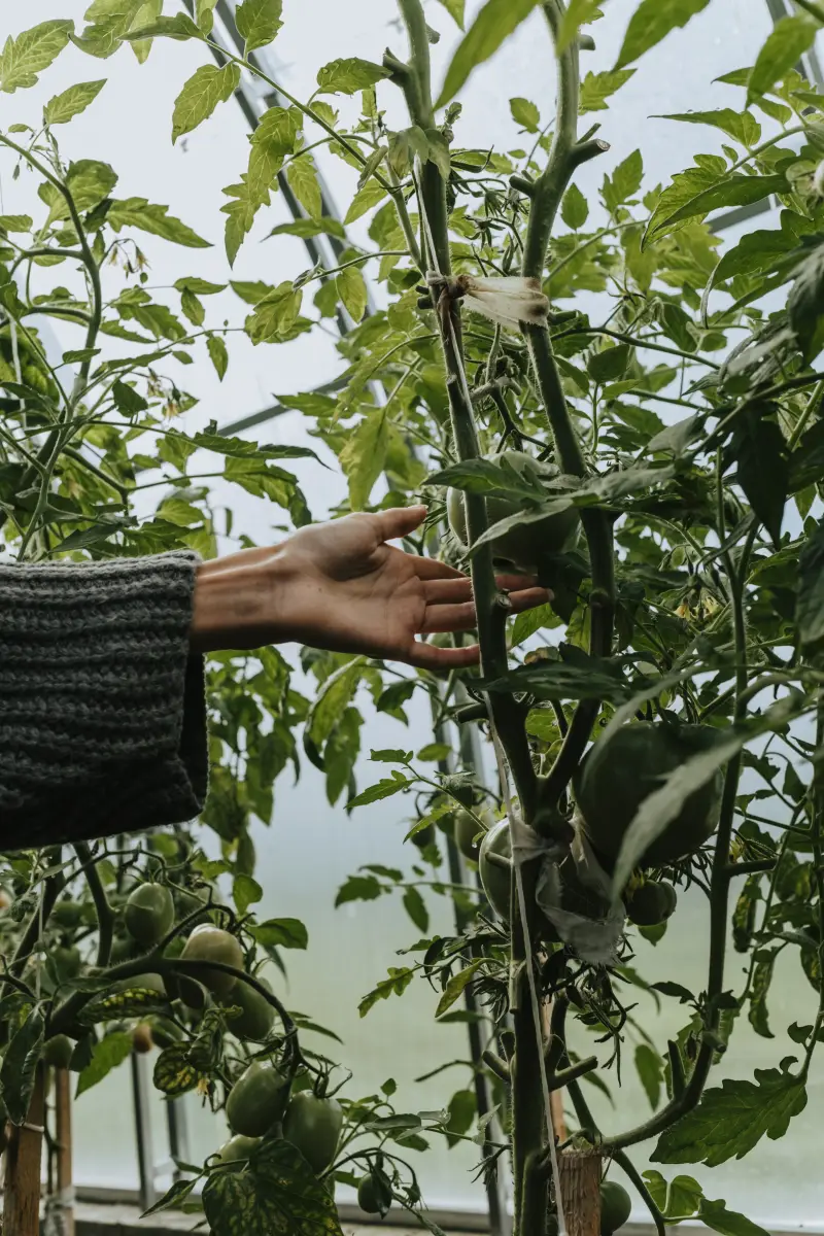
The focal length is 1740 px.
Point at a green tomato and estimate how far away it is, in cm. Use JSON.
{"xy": [640, 779], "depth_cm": 109.1}
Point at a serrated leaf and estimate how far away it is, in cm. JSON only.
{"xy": [734, 1119], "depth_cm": 113.5}
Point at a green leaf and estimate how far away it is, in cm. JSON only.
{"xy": [693, 781], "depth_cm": 82.4}
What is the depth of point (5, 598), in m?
1.262
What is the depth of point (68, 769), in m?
1.226
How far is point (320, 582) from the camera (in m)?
1.339
